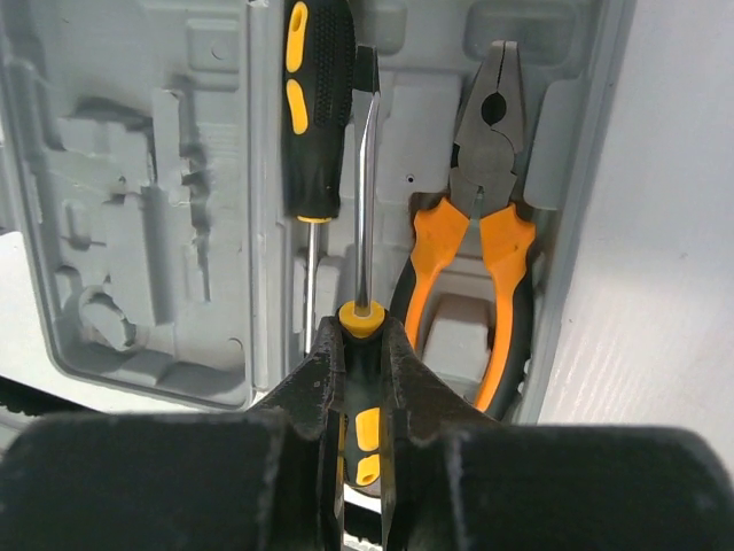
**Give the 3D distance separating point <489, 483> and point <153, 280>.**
That's roughly 9 inches.

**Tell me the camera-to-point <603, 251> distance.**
About 7 inches.

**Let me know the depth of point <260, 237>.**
Maybe 8 inches.

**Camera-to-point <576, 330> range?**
8 inches, roughly.

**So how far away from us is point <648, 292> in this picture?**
Point <648, 292> sits about 7 inches away.

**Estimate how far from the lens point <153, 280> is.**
About 9 inches.

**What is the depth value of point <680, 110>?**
The camera is 6 inches from point <680, 110>.

